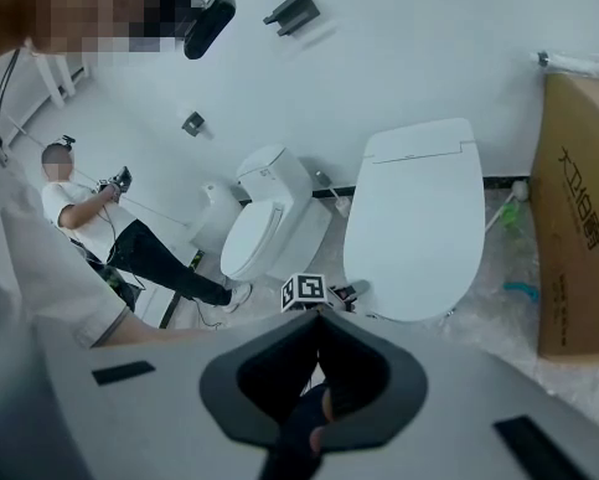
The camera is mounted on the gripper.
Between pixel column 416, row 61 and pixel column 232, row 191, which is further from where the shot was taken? pixel column 232, row 191
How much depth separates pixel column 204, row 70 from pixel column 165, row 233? approximately 1.372 m
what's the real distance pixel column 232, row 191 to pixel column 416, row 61 approximately 2.089 m
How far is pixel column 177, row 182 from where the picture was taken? approximately 2.119 m
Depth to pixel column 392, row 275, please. approximately 0.407 m
